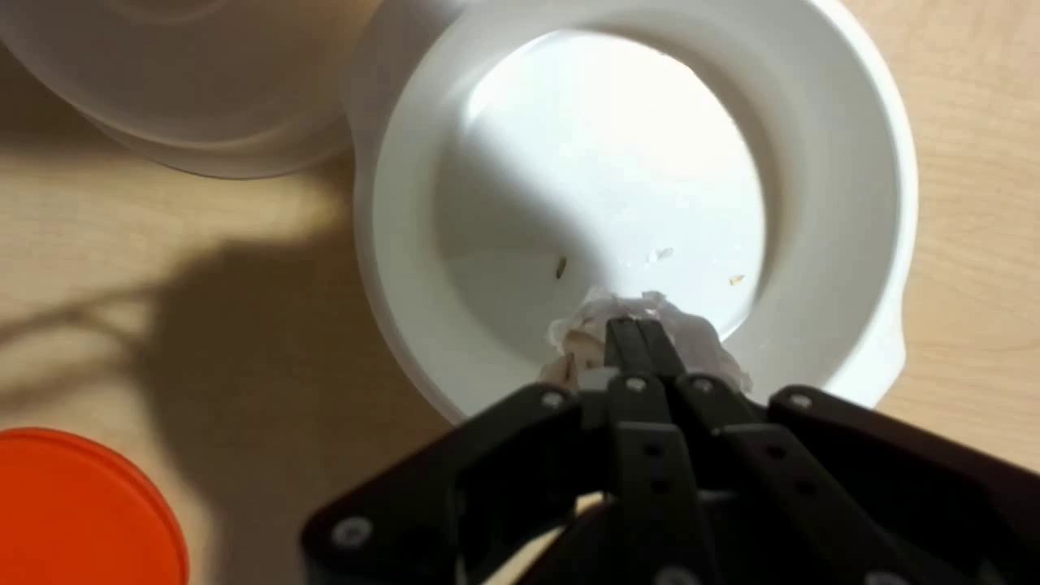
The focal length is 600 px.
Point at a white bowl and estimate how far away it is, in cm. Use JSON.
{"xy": [662, 140], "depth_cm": 29.8}
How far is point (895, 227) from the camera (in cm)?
23.2
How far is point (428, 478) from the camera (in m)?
0.10
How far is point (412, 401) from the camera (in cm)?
32.3
